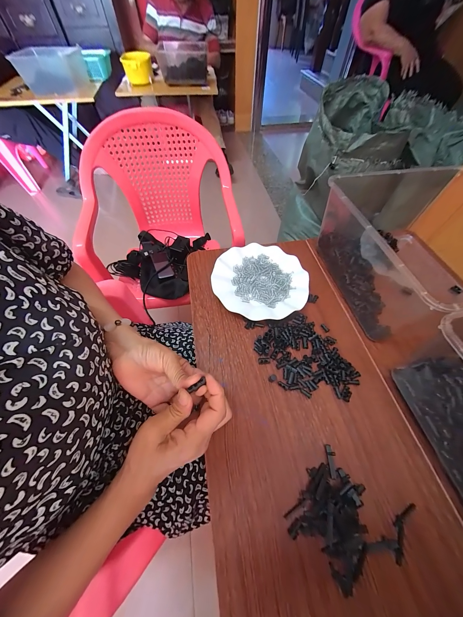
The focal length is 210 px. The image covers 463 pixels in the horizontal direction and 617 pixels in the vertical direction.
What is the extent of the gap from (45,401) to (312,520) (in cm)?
30.3

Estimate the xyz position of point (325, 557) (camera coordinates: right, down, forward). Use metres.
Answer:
(0.102, 0.272, 0.229)

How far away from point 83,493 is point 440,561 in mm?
419

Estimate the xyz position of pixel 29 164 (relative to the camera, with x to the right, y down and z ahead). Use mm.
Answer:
(-1633, -1164, 1695)

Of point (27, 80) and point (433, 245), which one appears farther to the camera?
point (27, 80)

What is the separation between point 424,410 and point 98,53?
2375mm

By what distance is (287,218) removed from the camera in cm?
102.3

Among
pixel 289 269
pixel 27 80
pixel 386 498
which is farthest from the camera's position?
pixel 27 80

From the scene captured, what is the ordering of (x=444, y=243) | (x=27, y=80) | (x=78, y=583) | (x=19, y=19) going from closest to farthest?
(x=78, y=583), (x=444, y=243), (x=27, y=80), (x=19, y=19)

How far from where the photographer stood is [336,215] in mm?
770

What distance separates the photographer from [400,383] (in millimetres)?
307

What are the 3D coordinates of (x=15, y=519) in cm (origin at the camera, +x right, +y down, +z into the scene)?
(-16.4, 16.0, 15.8)

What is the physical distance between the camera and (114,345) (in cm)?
26.8

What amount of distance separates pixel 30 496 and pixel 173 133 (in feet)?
2.703

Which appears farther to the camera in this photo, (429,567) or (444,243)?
(444,243)

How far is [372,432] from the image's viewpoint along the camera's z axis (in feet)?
0.978

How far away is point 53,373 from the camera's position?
18.1 cm

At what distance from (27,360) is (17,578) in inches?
9.57

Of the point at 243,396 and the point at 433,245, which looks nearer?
the point at 243,396

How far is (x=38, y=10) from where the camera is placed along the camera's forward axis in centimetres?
130.7

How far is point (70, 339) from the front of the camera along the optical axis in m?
0.201

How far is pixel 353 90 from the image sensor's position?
772mm

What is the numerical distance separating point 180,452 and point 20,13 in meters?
2.573
